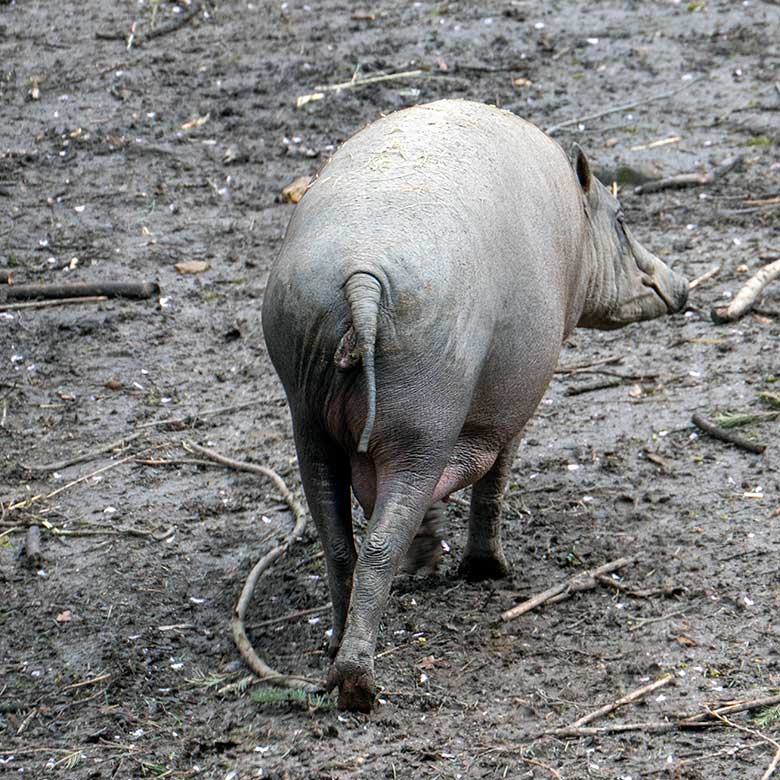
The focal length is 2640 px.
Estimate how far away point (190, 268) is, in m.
17.578
